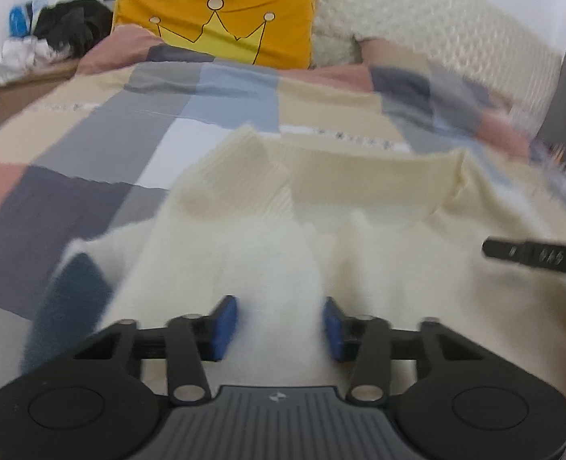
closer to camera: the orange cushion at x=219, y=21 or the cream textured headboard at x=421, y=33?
That's the orange cushion.
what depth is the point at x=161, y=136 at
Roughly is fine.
Roughly 39 cm from the viewpoint.
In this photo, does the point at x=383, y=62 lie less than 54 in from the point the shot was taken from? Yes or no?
Yes
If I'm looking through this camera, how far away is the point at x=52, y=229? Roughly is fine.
Around 22 cm.
